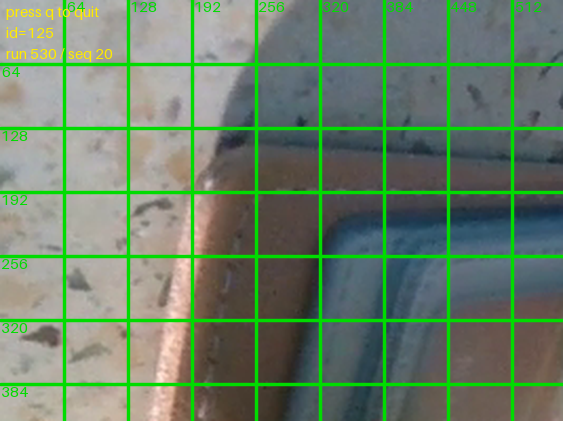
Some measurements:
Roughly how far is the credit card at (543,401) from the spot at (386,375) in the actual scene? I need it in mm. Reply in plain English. Looks like 28 millimetres.
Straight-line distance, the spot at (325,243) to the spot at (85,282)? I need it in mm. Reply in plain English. Best guess: 20 millimetres.
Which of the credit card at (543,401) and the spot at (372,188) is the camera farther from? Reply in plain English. Probably the credit card at (543,401).
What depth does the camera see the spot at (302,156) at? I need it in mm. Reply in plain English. The spot at (302,156) sits about 69 millimetres away.
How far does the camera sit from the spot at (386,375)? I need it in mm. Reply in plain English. The camera is 77 millimetres from the spot at (386,375).
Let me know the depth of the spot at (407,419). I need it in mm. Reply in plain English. 81 millimetres from the camera.
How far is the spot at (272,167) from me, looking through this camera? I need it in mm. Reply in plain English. Roughly 68 millimetres from the viewpoint.
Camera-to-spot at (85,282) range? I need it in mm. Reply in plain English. The depth is 66 millimetres.
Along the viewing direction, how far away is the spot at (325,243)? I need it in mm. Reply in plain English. Looks like 73 millimetres.
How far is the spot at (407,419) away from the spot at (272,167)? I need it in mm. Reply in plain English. It's about 31 millimetres.
